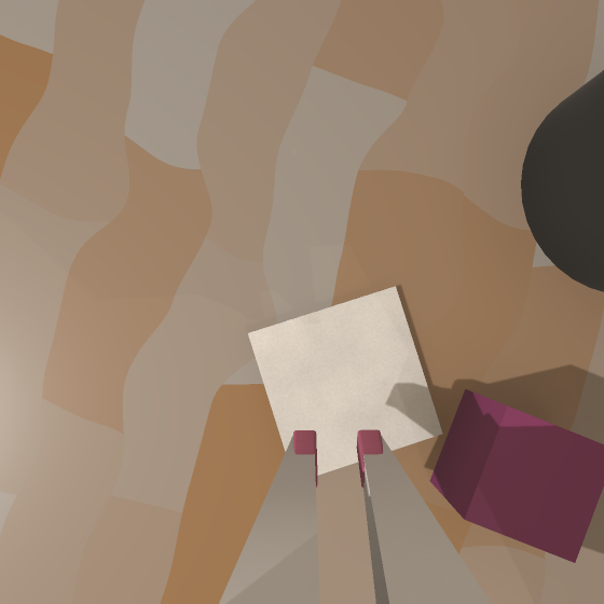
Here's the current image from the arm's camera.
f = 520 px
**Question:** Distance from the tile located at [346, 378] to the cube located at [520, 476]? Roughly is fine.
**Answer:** ~7 centimeters

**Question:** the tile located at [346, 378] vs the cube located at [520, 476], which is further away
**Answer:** the tile

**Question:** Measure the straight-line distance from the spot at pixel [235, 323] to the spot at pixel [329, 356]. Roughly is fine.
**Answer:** ~4 centimeters

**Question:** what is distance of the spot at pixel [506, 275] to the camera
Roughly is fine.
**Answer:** ~21 centimeters

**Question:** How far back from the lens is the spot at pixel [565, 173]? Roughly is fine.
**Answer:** ~18 centimeters

